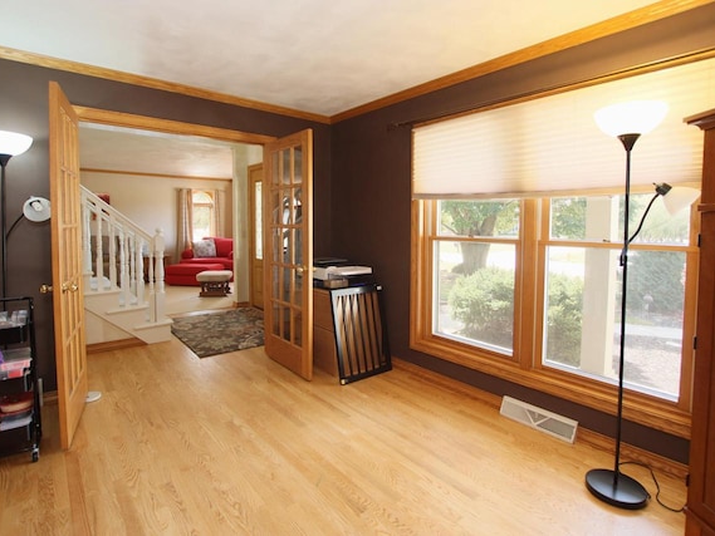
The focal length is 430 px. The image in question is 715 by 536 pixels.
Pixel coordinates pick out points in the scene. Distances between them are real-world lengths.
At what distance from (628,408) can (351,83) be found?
2.84m

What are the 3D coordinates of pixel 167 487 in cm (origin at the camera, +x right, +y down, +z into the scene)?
(-94, 108, 212)

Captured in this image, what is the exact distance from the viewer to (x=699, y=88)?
2.10 metres

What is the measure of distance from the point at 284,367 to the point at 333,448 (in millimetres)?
1441

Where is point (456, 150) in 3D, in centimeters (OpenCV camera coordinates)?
(73, -86, 319)

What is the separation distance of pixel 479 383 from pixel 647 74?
7.08 ft

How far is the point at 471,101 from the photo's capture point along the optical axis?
307 cm

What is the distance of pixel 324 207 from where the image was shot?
4.48 metres

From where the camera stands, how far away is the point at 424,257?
3.61 meters

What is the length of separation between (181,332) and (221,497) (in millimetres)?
3353

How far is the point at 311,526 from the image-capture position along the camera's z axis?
1.87m

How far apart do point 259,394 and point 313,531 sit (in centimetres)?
153

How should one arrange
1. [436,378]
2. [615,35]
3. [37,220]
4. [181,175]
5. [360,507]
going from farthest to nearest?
[181,175], [436,378], [37,220], [615,35], [360,507]

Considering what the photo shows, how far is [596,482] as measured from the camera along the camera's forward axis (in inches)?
84.7

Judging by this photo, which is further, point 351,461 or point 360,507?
point 351,461

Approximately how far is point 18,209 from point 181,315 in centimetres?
330

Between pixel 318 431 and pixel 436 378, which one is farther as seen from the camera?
pixel 436 378

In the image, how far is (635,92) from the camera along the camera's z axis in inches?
90.5

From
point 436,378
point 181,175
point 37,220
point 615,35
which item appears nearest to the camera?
point 615,35

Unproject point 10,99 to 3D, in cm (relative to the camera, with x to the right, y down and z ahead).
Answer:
(-224, -108, 276)

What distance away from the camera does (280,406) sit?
3066 millimetres

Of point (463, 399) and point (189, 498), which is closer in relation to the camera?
point (189, 498)

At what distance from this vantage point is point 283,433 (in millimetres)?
2671
